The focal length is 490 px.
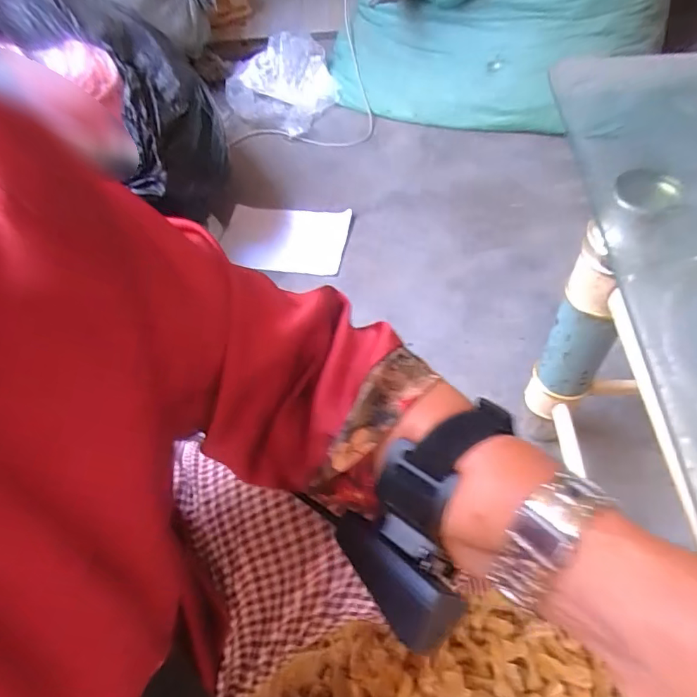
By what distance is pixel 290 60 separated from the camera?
1.35m

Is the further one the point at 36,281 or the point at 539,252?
the point at 539,252

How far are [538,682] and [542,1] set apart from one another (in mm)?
1343

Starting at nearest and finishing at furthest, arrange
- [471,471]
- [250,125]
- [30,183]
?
[30,183] < [471,471] < [250,125]

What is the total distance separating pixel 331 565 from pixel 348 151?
1.20 metres

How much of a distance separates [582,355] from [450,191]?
67.5cm

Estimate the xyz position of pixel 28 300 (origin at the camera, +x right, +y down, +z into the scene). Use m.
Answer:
(-0.099, -0.015, 0.152)

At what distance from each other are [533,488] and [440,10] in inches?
52.87

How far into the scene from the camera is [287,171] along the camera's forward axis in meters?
1.29

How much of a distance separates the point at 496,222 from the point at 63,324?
108.9 centimetres

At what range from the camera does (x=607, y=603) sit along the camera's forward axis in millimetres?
152

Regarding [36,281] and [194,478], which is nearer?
[36,281]

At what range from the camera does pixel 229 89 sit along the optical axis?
54.66 inches

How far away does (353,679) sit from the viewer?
0.45 metres

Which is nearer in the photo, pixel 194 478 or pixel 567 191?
pixel 194 478

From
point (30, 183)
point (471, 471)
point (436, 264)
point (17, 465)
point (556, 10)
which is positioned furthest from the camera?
point (556, 10)

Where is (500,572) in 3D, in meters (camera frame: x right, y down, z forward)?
(0.058, 0.085, 0.186)

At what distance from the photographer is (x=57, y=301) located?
15.4cm

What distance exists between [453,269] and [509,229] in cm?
19.3

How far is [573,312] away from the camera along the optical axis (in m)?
0.56

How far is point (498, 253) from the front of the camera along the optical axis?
41.92 inches

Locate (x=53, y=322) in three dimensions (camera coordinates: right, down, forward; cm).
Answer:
(-9.5, -0.8, 15.7)

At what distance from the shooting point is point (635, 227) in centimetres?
43.9
